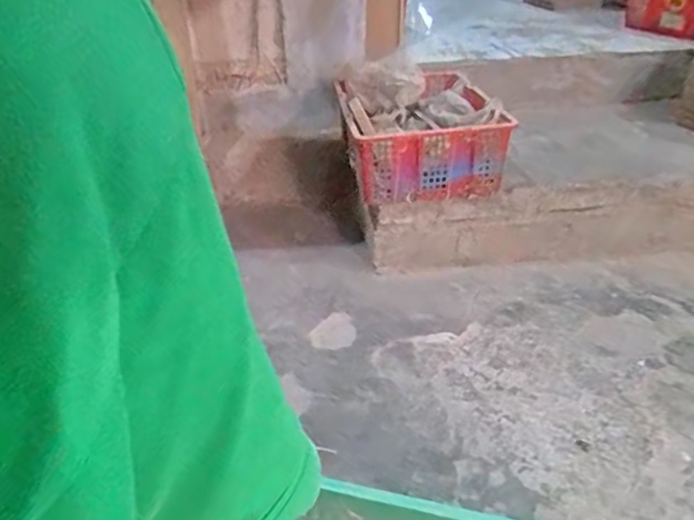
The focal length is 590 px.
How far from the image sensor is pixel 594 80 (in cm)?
176.0

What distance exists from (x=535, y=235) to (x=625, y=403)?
18.09 inches

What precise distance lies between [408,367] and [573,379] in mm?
300

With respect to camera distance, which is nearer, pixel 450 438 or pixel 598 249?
pixel 450 438

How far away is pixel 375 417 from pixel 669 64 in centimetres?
127.6

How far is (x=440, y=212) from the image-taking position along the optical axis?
135.8 centimetres

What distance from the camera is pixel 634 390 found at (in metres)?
1.098

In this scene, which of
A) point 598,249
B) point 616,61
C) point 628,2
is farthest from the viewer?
point 628,2

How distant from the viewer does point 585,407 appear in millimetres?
1058

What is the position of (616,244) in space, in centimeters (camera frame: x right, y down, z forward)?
(62.9, -3.7, 143.4)

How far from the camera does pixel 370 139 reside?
4.140 ft

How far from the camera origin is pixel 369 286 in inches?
55.32

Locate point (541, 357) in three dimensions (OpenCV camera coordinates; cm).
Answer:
(37.5, 18.8, 117.0)

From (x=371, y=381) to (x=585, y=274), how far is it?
0.612 metres

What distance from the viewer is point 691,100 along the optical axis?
1560 millimetres

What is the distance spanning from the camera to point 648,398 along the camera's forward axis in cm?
107.9

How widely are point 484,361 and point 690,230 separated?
2.091ft

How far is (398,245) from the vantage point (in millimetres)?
1415

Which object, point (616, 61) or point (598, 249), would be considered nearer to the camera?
point (598, 249)

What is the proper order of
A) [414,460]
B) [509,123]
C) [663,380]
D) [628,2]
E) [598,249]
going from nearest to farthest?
[414,460]
[663,380]
[509,123]
[598,249]
[628,2]

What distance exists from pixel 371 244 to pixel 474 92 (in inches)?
18.36

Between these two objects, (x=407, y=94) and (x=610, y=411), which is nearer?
(x=610, y=411)

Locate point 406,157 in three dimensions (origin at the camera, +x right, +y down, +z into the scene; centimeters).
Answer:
(13.0, -22.3, 130.3)
